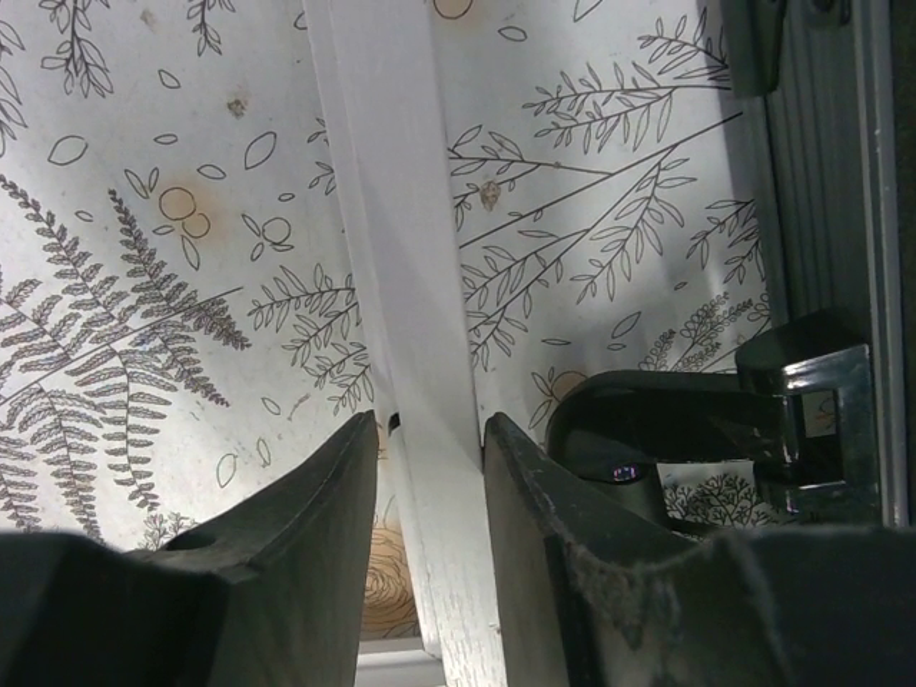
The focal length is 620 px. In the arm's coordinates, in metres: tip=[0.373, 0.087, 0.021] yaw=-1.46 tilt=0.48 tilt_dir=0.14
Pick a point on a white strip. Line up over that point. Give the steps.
White strip: at (369, 35)
Where the gripper would land: (429, 426)
Error right in the picture ≈ -0.012 m
Error up in the picture ≈ 0.086 m
Picture right, in the arm's axes = (cos(yaw), sin(yaw)) = (cos(-1.46), sin(-1.46)) = (0.111, -0.994)
Picture up, in the arm's axes = (-sin(yaw), cos(yaw)) = (0.994, 0.111)
Move = error right · picture right + error up · picture up = -0.012 · (0.111, -0.994) + 0.086 · (0.994, 0.111) = (0.084, 0.021) m
New position = tip + move = (0.373, 0.087) + (0.084, 0.021) = (0.457, 0.108) m
Length of the move = √(0.084² + 0.021²) = 0.087 m
Lined up already (within 0.02 m)? 0.087 ≥ 0.02, so no
